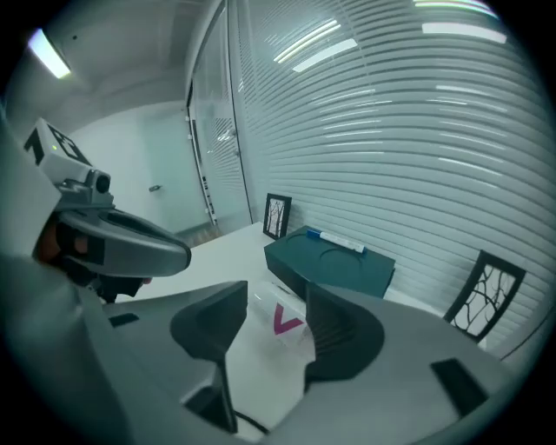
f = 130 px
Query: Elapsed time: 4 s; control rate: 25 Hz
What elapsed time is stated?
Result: 4 s
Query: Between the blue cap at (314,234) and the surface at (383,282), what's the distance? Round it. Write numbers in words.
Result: eighteen centimetres
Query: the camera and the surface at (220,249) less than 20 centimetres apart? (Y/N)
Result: N
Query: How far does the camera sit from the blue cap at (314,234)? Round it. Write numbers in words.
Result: thirty-one centimetres
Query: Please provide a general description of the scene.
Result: The view shows an indoor room with a white table standing before glass panels covered by horizontal blinds. Several items rest on the table, and parts of grippers are visible in the foreground and at the left. A pale door and a ceiling light can be seen in the background.
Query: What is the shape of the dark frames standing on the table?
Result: The dark frames are rectangular.
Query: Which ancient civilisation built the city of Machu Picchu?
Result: The Inca civilisation
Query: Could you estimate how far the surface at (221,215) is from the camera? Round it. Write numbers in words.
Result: one hundred twenty-nine centimetres
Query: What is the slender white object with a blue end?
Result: It appears to be a marker pen.
